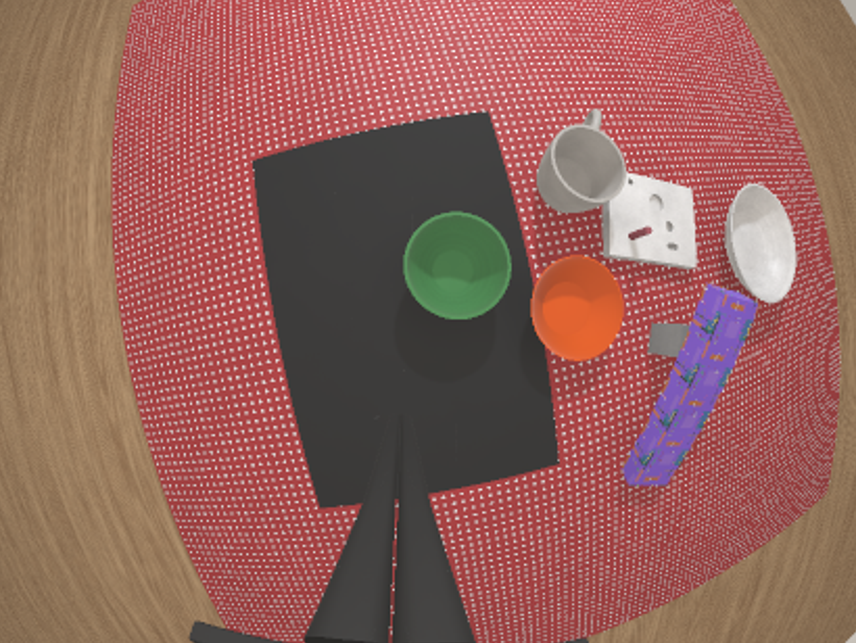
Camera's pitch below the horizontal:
88 deg
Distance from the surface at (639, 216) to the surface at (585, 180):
72 millimetres
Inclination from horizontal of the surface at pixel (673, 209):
1 deg
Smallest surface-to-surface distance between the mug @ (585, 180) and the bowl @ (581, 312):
46 millimetres
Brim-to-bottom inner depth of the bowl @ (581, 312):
32 millimetres
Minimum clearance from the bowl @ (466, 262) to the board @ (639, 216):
124 millimetres
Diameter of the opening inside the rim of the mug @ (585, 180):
72 millimetres
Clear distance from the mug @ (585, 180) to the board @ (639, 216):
9 millimetres
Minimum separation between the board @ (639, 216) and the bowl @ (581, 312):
28 millimetres
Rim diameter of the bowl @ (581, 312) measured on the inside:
97 millimetres
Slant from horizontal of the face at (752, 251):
2 deg
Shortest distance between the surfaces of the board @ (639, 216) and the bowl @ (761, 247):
46 millimetres
